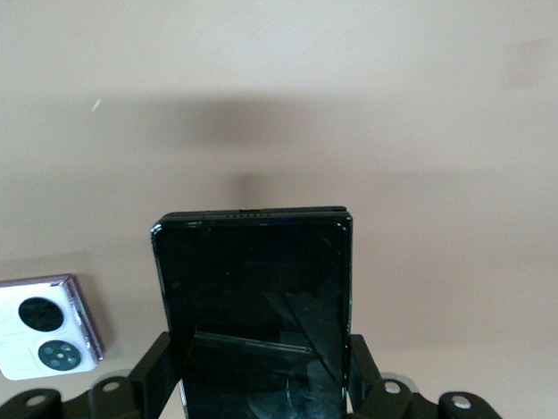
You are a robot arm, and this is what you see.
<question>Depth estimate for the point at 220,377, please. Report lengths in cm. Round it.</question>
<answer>It's 14 centimetres away.</answer>
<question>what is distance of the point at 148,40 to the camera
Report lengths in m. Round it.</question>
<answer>That's 0.21 metres.</answer>
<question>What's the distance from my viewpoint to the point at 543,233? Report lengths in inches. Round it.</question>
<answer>11 inches, roughly.</answer>
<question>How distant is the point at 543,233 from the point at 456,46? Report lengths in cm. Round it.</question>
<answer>roughly 17 centimetres</answer>
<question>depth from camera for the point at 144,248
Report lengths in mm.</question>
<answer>Looks like 259 millimetres.</answer>
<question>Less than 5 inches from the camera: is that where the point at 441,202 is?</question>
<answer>No</answer>
